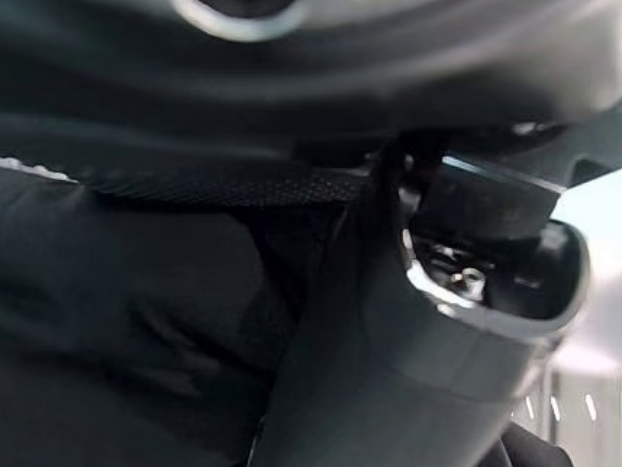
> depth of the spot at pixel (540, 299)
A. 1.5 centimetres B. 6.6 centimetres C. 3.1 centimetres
B.
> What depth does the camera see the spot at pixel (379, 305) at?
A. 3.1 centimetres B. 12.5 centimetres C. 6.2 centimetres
C.
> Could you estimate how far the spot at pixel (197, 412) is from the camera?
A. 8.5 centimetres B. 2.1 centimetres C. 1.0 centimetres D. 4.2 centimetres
A.
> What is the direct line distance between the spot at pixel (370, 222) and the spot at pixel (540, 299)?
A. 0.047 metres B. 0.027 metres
B.
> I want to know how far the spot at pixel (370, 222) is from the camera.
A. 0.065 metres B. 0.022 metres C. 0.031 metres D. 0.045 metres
A.
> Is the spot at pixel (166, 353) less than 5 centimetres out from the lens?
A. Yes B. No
B.
